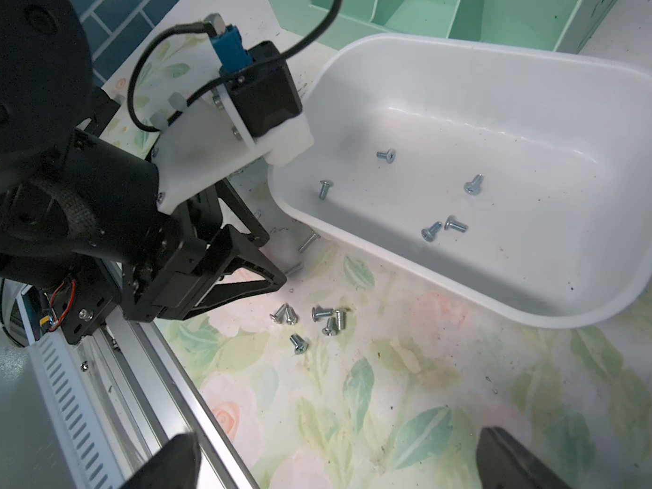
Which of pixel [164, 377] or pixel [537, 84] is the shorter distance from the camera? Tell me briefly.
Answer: It's pixel [537, 84].
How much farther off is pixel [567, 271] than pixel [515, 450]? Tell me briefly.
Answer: 5.6 in farther.
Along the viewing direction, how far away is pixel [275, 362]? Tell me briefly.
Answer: Roughly 10.5 in from the viewpoint.
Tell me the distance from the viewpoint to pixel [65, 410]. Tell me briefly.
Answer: 12.6 in.
